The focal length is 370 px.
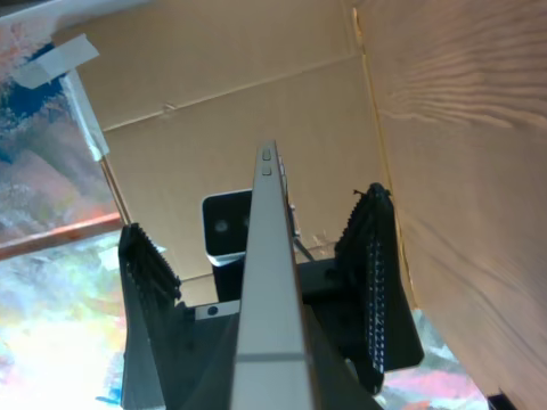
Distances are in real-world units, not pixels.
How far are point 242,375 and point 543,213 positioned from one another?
35.8 centimetres

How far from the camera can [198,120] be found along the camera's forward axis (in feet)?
2.59

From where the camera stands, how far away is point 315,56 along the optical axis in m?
0.76

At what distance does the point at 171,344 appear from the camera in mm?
183

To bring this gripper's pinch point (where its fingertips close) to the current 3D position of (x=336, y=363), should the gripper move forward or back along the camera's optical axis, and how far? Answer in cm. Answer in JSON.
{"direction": "back", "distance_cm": 2.1}

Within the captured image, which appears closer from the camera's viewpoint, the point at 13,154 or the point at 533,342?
the point at 533,342

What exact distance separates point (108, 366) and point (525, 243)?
0.98 meters

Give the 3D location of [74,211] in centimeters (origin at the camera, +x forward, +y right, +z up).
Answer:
(84.6, -46.5, -1.5)

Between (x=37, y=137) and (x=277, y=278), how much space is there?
90.1 centimetres

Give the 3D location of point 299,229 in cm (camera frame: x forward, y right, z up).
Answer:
(85.9, 5.9, -5.7)

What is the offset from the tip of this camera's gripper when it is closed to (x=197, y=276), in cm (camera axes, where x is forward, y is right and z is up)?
(79.2, -18.0, -13.7)

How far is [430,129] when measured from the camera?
0.53 meters

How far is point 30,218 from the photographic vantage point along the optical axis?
85.1cm

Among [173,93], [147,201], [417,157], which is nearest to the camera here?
[417,157]

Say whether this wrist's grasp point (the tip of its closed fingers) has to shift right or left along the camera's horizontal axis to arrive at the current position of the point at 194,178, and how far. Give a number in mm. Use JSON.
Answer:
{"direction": "left", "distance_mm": 174}

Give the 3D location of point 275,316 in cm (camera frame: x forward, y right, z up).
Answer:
(7.9, 0.0, -2.4)

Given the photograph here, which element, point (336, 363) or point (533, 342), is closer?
point (336, 363)

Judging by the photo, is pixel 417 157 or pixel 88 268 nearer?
pixel 417 157

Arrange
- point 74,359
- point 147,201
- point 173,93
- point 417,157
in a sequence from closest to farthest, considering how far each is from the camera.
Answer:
point 417,157, point 173,93, point 147,201, point 74,359

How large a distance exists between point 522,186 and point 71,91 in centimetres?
82.2

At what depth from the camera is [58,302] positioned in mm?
910

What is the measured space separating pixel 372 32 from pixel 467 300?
1.582 feet

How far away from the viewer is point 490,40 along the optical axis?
0.34 metres

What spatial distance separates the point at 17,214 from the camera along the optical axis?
2.784 feet

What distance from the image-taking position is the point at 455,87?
1.384 feet

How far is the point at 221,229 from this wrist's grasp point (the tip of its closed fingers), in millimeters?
130

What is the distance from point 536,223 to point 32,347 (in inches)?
44.07
